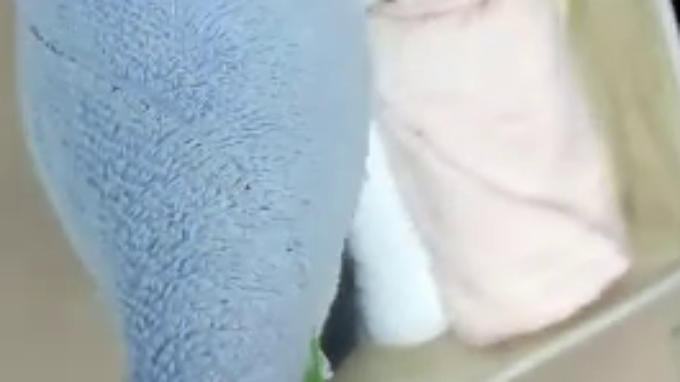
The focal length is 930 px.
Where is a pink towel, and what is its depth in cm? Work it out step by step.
Pixel: (496, 149)
Endpoints: (398, 179), (591, 118)
Apparent size = √((591 − 398)² + (179 − 118)²) = 202 px
Real size ≈ 10.5 cm
Distance from the camera = focal length × real size ÷ apparent size = 930 × 10.5 ÷ 202 = 48.3 cm
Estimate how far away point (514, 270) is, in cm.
46.5
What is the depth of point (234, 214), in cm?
11.5
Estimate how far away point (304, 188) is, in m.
0.121
